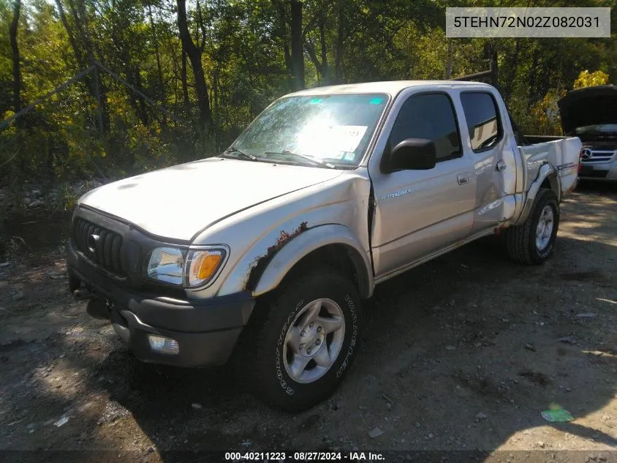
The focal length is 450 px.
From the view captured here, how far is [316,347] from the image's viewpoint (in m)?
2.71

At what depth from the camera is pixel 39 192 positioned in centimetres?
655

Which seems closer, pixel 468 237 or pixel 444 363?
pixel 444 363

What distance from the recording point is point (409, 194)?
3163 mm

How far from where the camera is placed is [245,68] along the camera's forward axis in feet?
46.8

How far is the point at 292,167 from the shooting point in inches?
122

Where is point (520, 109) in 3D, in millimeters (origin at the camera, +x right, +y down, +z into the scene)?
(5735, -3296, 12044)

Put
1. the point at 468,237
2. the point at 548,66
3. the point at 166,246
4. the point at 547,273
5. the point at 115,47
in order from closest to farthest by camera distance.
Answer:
the point at 166,246
the point at 468,237
the point at 547,273
the point at 115,47
the point at 548,66

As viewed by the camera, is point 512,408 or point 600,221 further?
point 600,221

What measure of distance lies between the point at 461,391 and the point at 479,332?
2.83 ft

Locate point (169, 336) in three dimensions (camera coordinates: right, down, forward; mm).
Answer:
(-676, 511, 2164)

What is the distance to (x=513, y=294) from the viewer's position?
423 centimetres

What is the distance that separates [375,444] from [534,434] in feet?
2.87

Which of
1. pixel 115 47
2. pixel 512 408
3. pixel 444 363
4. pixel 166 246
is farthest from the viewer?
pixel 115 47

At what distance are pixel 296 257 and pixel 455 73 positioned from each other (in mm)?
19299

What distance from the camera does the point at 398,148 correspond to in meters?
2.88

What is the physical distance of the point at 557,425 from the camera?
2495 mm

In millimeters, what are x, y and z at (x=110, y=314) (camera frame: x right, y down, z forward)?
(-1131, 471, 2540)

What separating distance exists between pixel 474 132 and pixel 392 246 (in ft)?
5.08

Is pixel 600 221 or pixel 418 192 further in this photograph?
pixel 600 221

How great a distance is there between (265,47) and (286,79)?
1259 millimetres

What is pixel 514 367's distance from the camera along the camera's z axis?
10.00 feet

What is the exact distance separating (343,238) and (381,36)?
13.6 m
